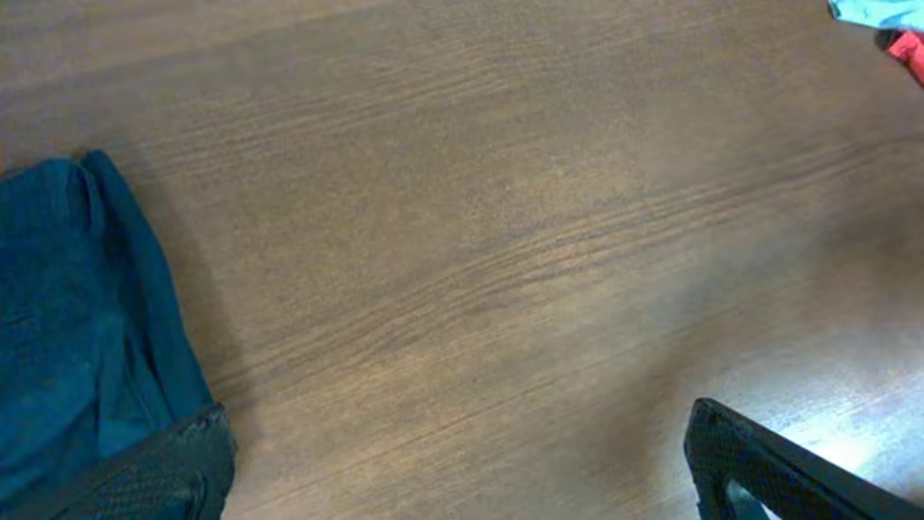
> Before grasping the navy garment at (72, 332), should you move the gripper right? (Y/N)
N
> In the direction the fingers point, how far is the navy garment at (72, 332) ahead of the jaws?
Approximately 154 millimetres
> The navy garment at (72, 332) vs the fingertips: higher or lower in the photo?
Higher
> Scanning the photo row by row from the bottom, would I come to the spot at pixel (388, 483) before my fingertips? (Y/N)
Y
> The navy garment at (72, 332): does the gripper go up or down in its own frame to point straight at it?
Down
